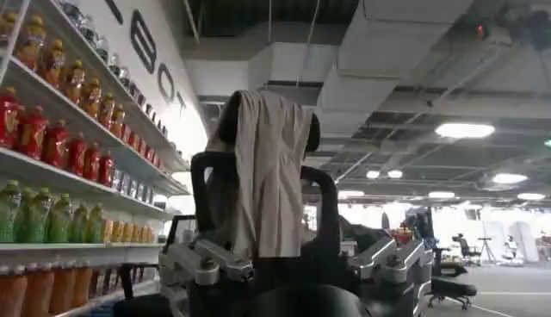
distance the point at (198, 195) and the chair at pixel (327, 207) Roughly 34.4 cm
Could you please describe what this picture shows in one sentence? A cloth hangs over the back of a black office chair in a large indoor space, with shelves of bottled drinks along the left and bright ceiling lights overhead.
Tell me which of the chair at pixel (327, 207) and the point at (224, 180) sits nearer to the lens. The point at (224, 180)
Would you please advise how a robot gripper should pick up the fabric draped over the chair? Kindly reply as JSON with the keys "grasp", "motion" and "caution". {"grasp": "pinch a fold of the fabric near the top, where it passes over the chair", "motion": "lift it straight up until it clears the chair, then move it away", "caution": "avoid gripping the chair frame or snagging the fabric on it"}
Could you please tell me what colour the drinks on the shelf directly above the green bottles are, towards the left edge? Red
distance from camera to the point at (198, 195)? Roughly 55.7 cm
